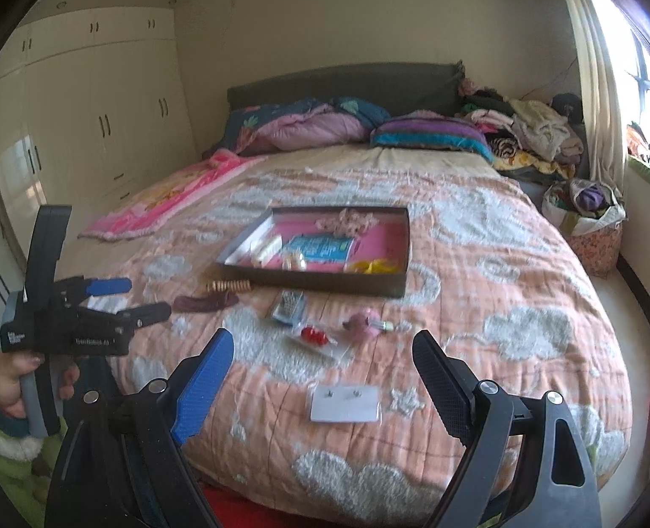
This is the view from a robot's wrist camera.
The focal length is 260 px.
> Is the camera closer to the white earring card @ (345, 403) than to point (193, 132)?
Yep.
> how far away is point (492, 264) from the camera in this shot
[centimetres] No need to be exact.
Roughly 36 cm.
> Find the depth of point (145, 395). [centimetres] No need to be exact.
Roughly 7 cm.
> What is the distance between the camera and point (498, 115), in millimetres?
Roughly 1183 mm.
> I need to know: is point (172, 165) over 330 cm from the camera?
Nope.
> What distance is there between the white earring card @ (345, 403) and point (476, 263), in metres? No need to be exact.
Roughly 0.30 m.
